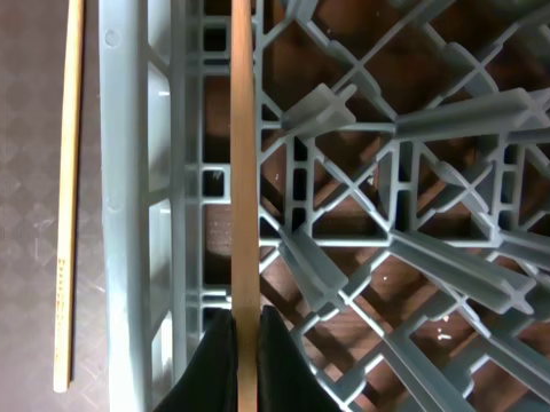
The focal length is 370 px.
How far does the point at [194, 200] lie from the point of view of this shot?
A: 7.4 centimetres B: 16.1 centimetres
B: 16.1 centimetres

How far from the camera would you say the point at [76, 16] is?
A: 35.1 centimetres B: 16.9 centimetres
B: 16.9 centimetres

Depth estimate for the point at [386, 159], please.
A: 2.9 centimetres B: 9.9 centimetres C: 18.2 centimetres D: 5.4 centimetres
C: 18.2 centimetres

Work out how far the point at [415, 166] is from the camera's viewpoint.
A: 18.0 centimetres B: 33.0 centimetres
A: 18.0 centimetres

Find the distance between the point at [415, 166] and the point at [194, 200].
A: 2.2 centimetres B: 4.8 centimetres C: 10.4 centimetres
C: 10.4 centimetres

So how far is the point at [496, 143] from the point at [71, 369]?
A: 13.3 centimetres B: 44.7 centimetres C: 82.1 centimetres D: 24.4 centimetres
D: 24.4 centimetres

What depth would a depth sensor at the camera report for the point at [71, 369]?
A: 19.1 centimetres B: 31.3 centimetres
A: 19.1 centimetres

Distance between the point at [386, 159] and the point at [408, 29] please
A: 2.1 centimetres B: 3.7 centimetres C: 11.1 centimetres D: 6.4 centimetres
D: 6.4 centimetres

